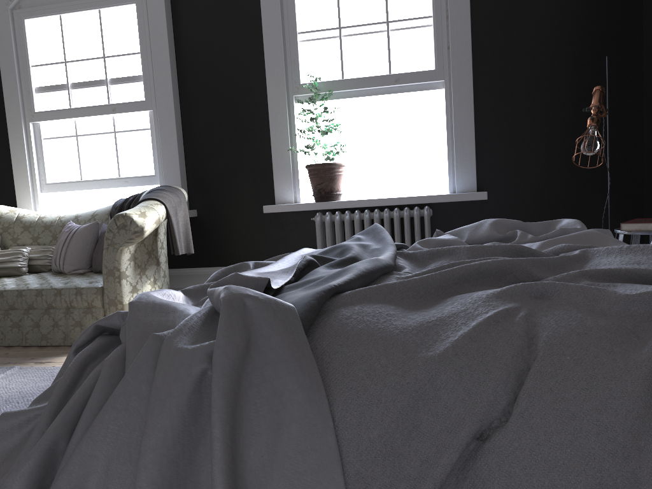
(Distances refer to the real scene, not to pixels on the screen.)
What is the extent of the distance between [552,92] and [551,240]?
130 inches

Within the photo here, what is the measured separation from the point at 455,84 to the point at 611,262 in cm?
352

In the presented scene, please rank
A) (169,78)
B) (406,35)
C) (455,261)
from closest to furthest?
(455,261) → (406,35) → (169,78)

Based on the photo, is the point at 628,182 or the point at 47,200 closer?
the point at 628,182

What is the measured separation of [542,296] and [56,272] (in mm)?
4545

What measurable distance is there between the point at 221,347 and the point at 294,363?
0.16 meters

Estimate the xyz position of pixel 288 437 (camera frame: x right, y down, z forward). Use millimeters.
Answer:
(-77, 371, 1150)

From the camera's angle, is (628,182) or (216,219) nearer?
(628,182)

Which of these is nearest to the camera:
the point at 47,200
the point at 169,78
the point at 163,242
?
the point at 163,242

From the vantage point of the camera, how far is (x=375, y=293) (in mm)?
1510

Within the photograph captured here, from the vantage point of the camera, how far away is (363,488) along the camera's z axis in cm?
111

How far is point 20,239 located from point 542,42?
5.00 metres

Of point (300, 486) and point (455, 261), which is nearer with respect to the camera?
point (300, 486)

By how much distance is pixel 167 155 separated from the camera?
547 centimetres

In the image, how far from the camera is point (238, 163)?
549cm

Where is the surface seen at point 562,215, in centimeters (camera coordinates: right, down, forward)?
(209, -36, 498)

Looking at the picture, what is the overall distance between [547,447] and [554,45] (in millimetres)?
4603

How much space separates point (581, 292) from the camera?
1.33 metres

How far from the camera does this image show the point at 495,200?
5.07 metres

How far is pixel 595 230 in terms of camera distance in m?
2.11

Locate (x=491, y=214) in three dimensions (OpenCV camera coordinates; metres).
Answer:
(1.50, -0.37, 5.10)

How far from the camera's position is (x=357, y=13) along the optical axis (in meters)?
5.03

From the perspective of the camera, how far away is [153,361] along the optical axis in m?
1.25
